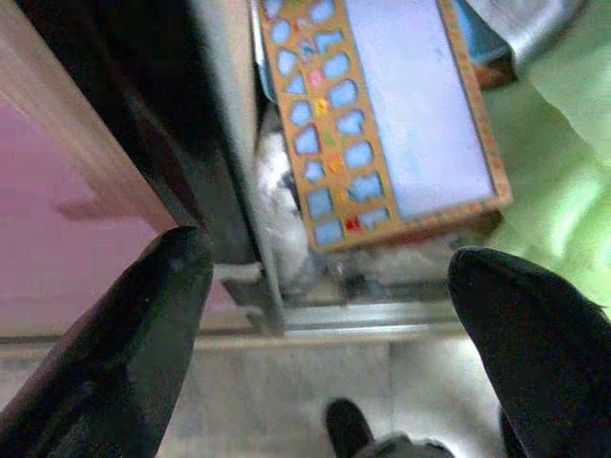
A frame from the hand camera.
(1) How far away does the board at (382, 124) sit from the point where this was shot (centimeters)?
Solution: Roughly 33.6 cm from the viewpoint.
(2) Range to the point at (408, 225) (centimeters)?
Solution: I'd estimate 34.0 cm.
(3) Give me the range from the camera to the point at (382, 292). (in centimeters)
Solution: Around 55.2 cm.
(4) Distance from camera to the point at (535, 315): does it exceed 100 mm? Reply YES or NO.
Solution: NO
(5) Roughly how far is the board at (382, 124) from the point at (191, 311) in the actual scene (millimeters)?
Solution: About 287 mm apart.
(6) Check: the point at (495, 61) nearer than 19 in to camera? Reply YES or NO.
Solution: YES
